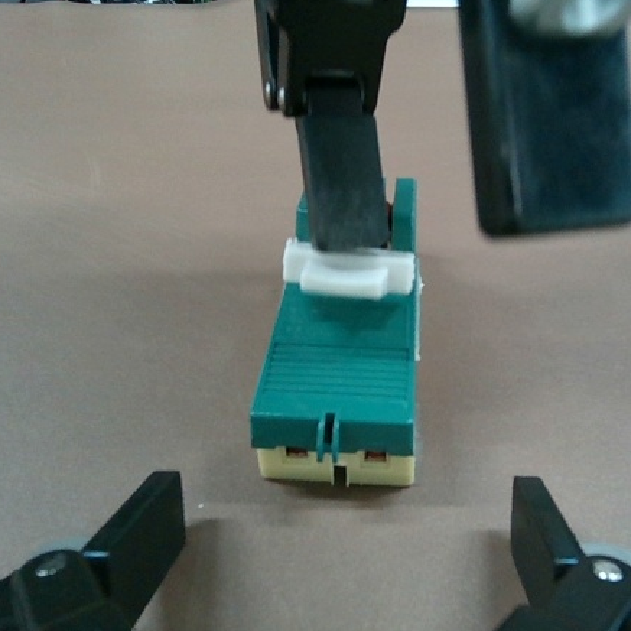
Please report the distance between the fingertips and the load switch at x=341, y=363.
4.4 centimetres.

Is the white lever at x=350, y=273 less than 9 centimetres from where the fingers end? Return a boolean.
True

